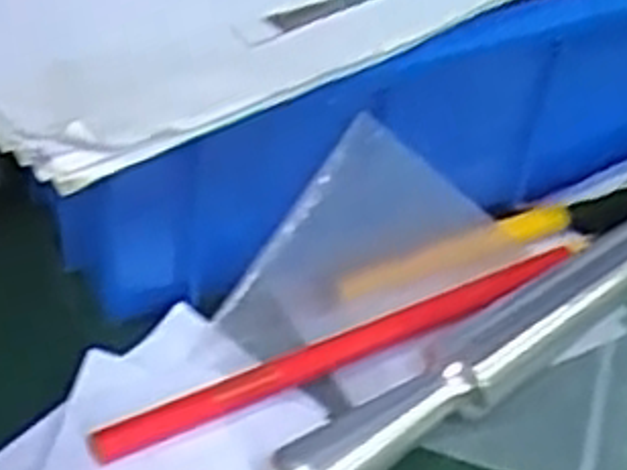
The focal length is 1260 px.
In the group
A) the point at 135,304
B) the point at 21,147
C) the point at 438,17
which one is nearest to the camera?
the point at 21,147

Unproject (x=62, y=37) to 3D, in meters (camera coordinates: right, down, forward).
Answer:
(-0.061, -0.048, 0.306)

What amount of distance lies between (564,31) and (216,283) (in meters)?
0.116

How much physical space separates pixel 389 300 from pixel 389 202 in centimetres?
3.0

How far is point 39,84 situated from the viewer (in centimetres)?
29.2

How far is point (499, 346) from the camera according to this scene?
0.345 m

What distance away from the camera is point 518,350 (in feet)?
1.141

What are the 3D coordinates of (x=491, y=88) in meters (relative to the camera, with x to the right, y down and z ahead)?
(0.049, -0.040, 0.354)

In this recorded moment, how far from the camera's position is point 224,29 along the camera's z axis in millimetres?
308

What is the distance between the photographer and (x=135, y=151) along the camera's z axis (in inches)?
11.14

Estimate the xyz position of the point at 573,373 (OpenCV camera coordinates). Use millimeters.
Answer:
(73, 39, 362)

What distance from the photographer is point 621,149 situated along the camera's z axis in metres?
0.404

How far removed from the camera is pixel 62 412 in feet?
1.083

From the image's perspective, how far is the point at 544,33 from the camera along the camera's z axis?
346 millimetres

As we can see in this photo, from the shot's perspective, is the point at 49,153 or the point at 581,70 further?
the point at 581,70

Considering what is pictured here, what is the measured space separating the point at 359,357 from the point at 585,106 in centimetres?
10.1

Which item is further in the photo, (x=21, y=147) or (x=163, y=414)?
(x=163, y=414)

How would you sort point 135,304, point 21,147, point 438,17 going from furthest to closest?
point 135,304 > point 438,17 > point 21,147

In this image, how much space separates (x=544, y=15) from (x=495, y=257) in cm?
7.6

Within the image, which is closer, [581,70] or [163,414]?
[163,414]

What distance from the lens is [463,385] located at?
0.339m

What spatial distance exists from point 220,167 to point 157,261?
0.112ft

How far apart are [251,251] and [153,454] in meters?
0.062
